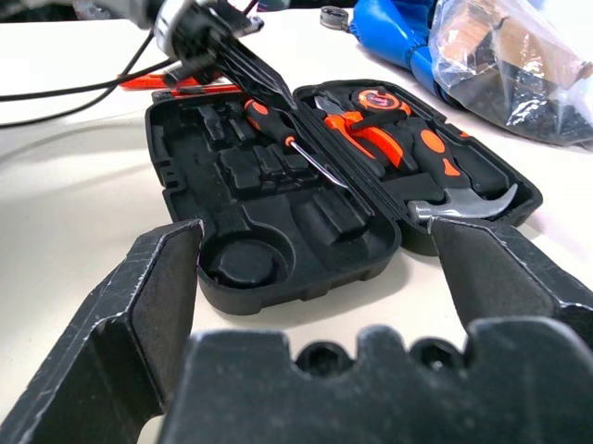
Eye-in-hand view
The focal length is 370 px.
> how far point <540, 27> from the orange-and-black screwdriver at pixel <265, 117>
(Unit: cm) Use a full sentence.
The straight-line distance between point <540, 27> and the orange-and-black screwdriver at pixel <265, 117> is 35cm.
> Of point <526, 297> and the orange-and-black screwdriver at pixel <265, 117>, is the latter farther from the camera? True or false?
true
> If I drew a straight line from point <484, 242> to point <507, 405>, how long would it be? (Unit: cm) Tell me briefly.
A string stretched from point <484, 242> to point <507, 405> would measure 4cm.
> What's the distance to point <253, 136> from the camera position? (Unit: cm) Use a full sentence.
The distance between the camera and point <253, 136> comes out to 35cm.
> What is the depth value of point <175, 68>? (Unit: cm) Tell me briefly.
Point <175, 68> appears at a camera distance of 30cm.
> Less than 12cm from the camera: is that where point <80, 194> is? True or false?
false
